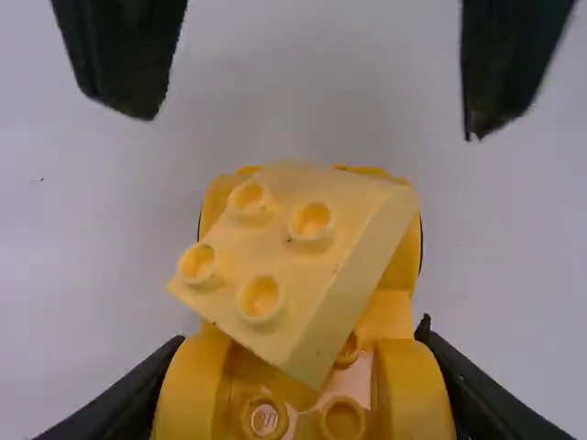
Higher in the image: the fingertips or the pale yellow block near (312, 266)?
The pale yellow block near (312, 266).

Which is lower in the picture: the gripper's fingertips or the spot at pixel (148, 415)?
The spot at pixel (148, 415).

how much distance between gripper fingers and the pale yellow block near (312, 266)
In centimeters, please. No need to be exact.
Roughly 4 cm.

